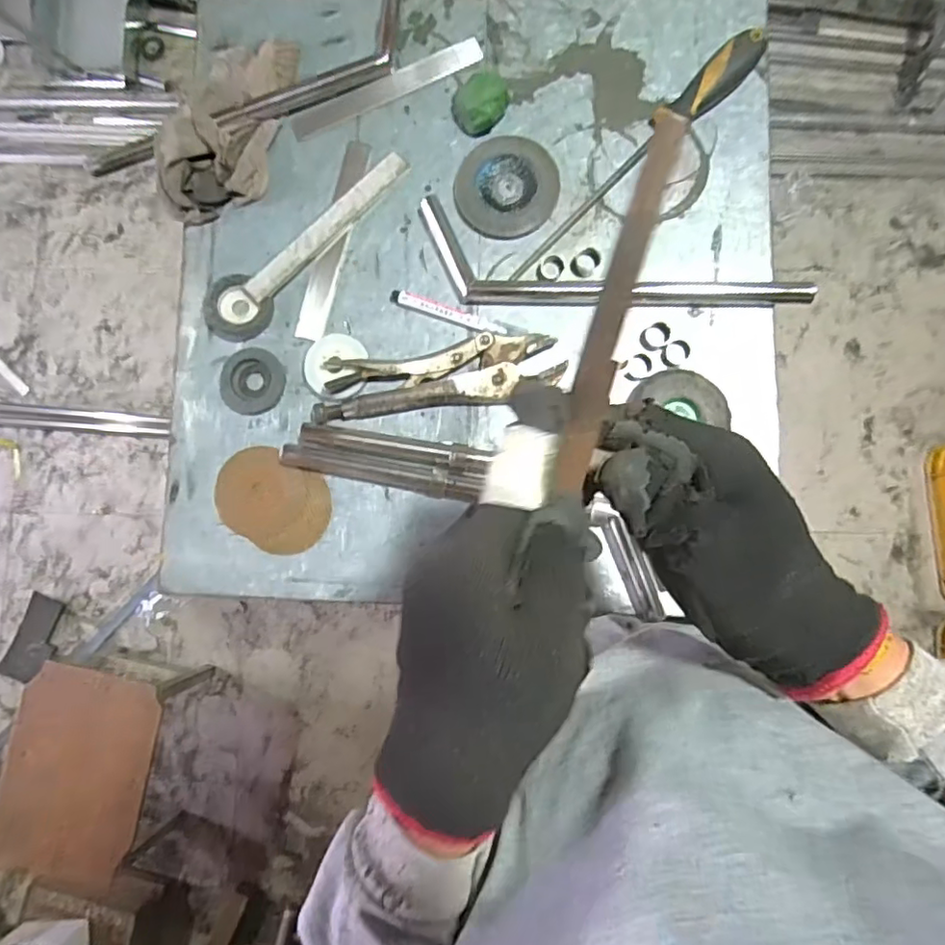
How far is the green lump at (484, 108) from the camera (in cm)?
55.4
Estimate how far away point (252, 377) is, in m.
0.550
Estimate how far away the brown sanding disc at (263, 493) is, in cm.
54.8
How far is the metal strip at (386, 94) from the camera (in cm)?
57.5
